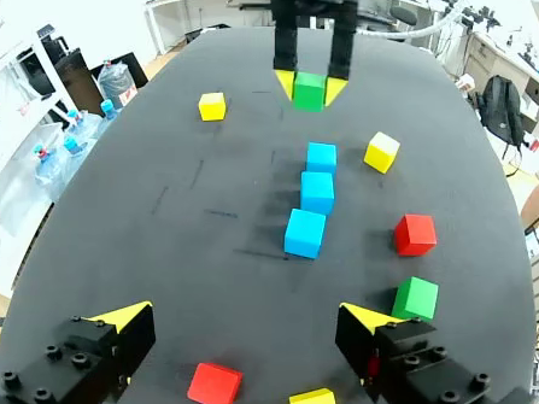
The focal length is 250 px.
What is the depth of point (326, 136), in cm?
30.5
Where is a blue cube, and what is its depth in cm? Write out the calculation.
Position in the image: (303, 238)
Edges: (299, 254), (309, 212)
Size in the image = √((309 - 299)² + (254 - 212)²) = 43 px
Physical size ≈ 3.7 cm
Distance from the camera = focal length × physical size / size in the image = 250 × 3.7 / 43 = 21.5 cm
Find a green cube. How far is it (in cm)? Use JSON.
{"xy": [416, 296], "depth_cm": 16.0}
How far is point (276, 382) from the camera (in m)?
0.168
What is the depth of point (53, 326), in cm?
20.6
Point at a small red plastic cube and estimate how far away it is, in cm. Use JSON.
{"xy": [215, 384], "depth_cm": 14.8}
